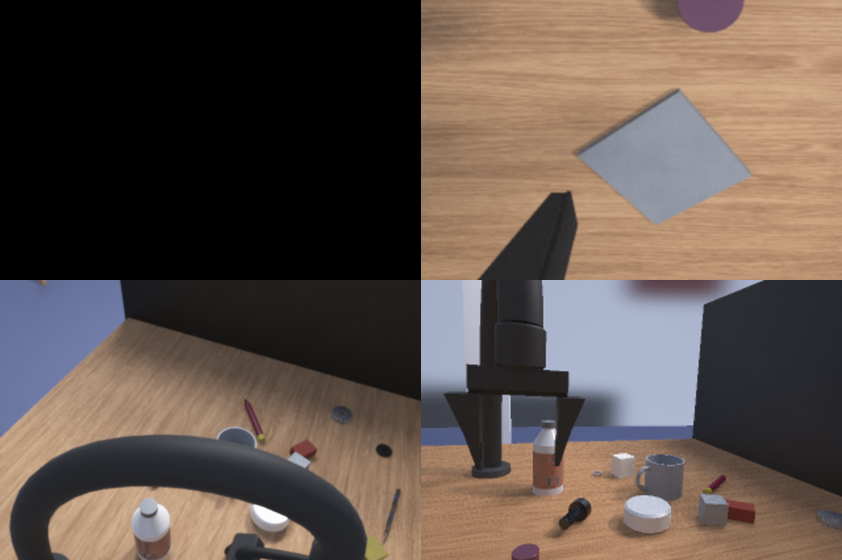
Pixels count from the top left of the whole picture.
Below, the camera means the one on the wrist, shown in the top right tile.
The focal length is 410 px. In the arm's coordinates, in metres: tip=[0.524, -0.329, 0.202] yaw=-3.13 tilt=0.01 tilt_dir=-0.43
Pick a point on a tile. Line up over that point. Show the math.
Tile: pixel (666, 159)
Where the gripper would land: (697, 20)
Error right in the image: about -0.020 m
Error up in the image: about -0.101 m
Image right, in the arm's axes = (cos(yaw), sin(yaw)) = (cos(-3.13), sin(-3.13)) = (-1.000, -0.012)
Image up, in the arm's axes = (-sin(yaw), cos(yaw)) = (0.012, -1.000)
Move = error right * image right + error up * image up = -0.020 * (-1.000, -0.012) + (-0.101) * (0.012, -1.000) = (0.019, 0.101) m
Target = tip + move = (0.524, -0.329) + (0.019, 0.101) = (0.543, -0.228) m
Distance to move = sqrt(0.019^2 + 0.101^2) = 0.103 m
Already lined up (within 0.02 m)? 0.103 >= 0.02, so no
